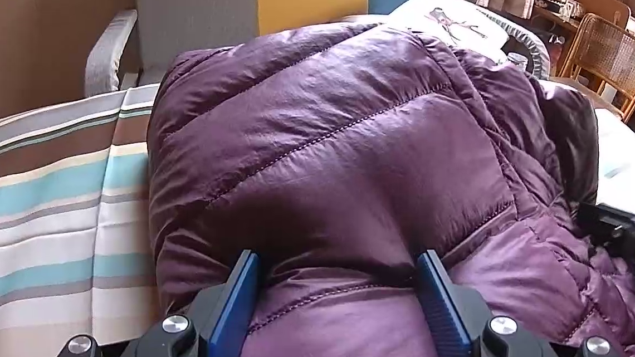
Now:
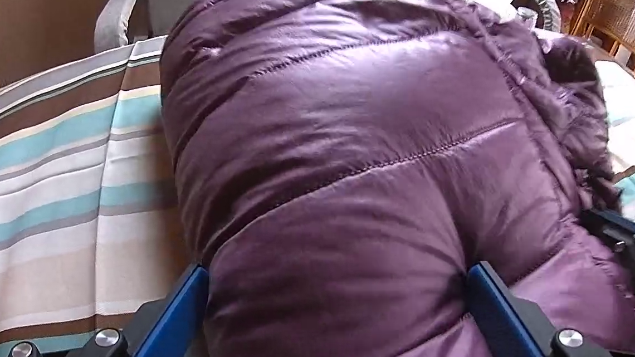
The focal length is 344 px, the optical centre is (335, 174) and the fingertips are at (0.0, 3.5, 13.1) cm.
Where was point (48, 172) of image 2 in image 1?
[37, 230]
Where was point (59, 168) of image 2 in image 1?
[48, 227]
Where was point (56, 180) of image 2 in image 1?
[45, 240]
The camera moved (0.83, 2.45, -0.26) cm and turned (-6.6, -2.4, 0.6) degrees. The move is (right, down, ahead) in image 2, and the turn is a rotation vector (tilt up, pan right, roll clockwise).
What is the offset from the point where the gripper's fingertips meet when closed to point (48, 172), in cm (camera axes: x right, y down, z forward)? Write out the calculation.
Same point in image 1: (37, 230)
Lens distortion: too large to triangulate
Depth by eye ≈ 20.7 cm
Right of the camera ≈ -23.5 cm
Down from the camera ≈ -0.2 cm
From the fingertips = (right, down, depth) − fingertips = (-23.5, -0.2, 20.7) − (0.0, 3.5, 13.1) = (-23.5, -3.7, 7.6) cm
Between the fingers? no
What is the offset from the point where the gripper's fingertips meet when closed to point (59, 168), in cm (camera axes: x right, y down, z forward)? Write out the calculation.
Same point in image 1: (48, 227)
Lens distortion: too large to triangulate
Depth by eye ≈ 21.0 cm
Right of the camera ≈ -22.3 cm
Down from the camera ≈ -0.5 cm
From the fingertips = (right, down, depth) − fingertips = (-22.3, -0.5, 21.0) − (0.0, 3.5, 13.1) = (-22.3, -4.0, 7.9) cm
Between the fingers? no
